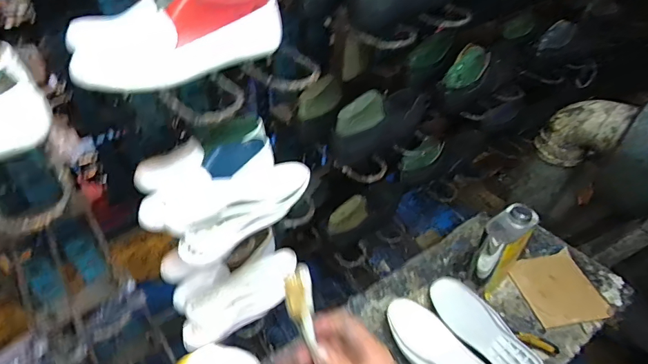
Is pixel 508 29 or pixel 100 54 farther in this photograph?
pixel 508 29

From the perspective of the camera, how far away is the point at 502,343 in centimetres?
76.9

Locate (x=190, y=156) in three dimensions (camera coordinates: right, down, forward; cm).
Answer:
(-23.0, -4.4, 69.3)

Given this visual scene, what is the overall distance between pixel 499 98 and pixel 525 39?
253 mm

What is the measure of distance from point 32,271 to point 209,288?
13.29 inches

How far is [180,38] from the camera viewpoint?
0.47 meters

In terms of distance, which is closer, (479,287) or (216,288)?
(216,288)

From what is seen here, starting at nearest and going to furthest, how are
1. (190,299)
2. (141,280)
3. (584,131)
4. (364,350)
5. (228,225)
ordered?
1. (364,350)
2. (228,225)
3. (190,299)
4. (141,280)
5. (584,131)

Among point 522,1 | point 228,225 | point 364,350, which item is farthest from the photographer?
point 522,1

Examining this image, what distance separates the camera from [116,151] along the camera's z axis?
136.9 centimetres

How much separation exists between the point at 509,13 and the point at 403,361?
0.96 meters

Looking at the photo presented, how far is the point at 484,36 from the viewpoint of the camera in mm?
1273

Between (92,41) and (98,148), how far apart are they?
0.94 meters

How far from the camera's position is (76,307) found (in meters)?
0.81

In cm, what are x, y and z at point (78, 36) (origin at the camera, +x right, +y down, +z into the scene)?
(-30.0, -17.7, 48.7)

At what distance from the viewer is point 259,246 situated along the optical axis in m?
0.88

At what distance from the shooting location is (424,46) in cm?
90.2

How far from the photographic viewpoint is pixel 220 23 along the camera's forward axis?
0.49 meters

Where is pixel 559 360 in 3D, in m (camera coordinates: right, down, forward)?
(0.435, 0.332, 0.788)

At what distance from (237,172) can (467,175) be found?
108.8cm

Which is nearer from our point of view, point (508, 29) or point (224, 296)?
point (224, 296)

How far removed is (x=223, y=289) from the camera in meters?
0.80

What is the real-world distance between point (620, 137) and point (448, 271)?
1.421 ft
